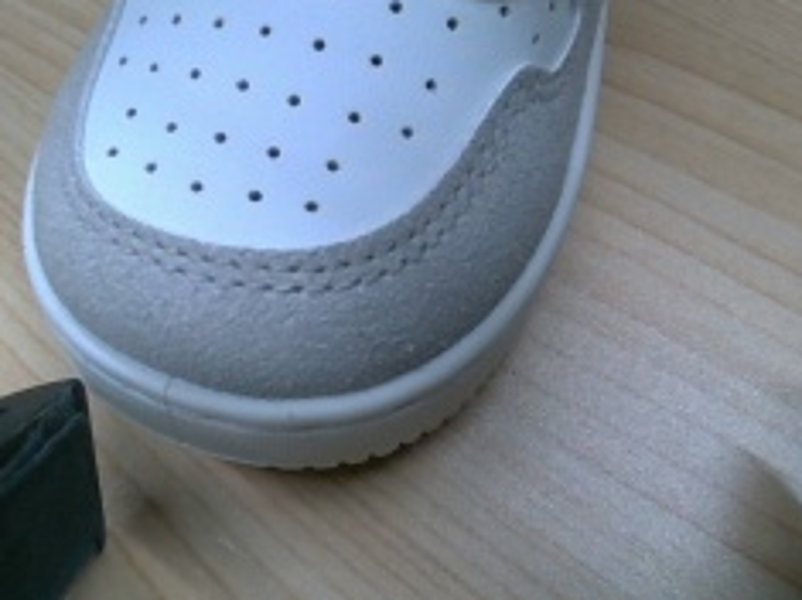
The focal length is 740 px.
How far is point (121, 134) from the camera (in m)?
0.09
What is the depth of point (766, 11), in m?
0.15
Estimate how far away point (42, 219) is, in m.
0.09
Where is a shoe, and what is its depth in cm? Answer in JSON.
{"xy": [312, 155], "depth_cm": 8.4}
